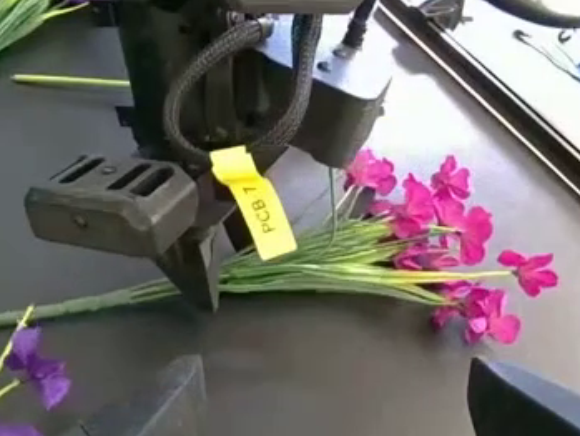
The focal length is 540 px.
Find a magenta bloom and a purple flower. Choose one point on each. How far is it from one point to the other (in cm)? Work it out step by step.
Magenta bloom: pixel (539, 278), depth ~ 30.0 cm
Purple flower: pixel (40, 370), depth ~ 20.8 cm
Offset in the image plane ~ 23.6 cm
Depth offset = 30.0 - 20.8 = 9.2 cm
Distance = sqrt(offset in the image plane**2 + depth offset**2) = sqrt(23.6**2 + 9.2**2) = 25.3 cm
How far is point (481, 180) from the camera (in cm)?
44.4
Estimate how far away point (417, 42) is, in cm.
58.6
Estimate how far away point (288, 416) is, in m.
0.267
